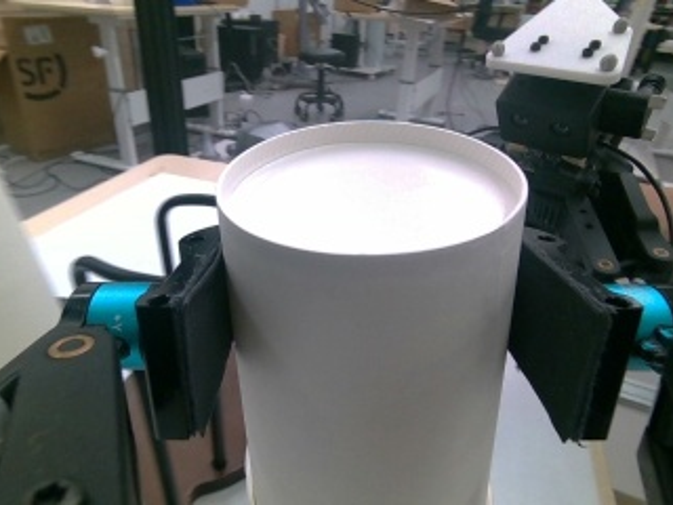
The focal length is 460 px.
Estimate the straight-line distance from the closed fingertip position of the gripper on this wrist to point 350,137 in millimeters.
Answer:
37

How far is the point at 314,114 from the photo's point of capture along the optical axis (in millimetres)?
3273

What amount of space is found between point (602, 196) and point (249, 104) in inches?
135.12

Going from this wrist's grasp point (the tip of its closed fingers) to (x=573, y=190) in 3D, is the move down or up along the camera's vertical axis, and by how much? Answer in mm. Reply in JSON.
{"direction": "up", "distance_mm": 34}

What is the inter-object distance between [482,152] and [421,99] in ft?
9.703

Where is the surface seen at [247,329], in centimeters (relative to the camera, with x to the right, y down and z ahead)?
(-1.7, 1.5, 8.8)

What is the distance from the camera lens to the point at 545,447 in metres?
0.281

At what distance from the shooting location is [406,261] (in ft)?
0.230

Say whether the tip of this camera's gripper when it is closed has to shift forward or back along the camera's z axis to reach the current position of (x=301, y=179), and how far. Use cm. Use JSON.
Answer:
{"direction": "back", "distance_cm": 1.8}

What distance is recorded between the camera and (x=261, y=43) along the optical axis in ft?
13.125

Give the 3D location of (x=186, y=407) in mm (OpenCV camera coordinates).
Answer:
(-26, 27, 79)

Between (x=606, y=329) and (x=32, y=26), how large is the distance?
2690mm

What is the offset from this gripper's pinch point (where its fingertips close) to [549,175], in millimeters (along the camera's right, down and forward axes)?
(88, -42, 91)

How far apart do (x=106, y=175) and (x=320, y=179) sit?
2392 millimetres

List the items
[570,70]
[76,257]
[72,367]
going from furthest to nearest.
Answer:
[76,257] > [570,70] > [72,367]

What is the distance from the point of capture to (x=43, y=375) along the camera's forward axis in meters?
0.061

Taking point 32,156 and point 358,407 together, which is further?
point 32,156

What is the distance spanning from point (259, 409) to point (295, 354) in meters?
0.020

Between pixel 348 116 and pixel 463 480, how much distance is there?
3412 mm

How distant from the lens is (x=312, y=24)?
4248 mm

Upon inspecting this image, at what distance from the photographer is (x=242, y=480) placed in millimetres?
248

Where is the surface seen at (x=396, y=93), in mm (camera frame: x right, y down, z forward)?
(540, -1437, 4139)

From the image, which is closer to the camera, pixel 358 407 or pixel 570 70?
pixel 358 407

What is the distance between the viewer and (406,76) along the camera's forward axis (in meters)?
2.546

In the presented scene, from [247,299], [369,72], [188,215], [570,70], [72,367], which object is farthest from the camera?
[369,72]

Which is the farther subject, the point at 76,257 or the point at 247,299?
the point at 76,257

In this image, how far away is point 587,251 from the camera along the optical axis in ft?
0.603
